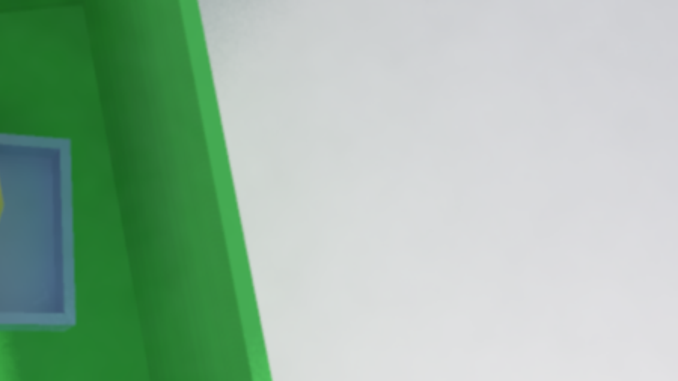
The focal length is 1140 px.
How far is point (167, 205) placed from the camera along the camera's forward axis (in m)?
0.520

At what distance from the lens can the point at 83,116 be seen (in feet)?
2.115

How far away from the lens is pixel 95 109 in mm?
648

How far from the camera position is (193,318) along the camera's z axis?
1.653ft

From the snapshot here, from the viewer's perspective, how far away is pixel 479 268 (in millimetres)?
710

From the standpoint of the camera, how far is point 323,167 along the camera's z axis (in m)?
0.690

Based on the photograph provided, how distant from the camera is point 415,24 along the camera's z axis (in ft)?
2.393
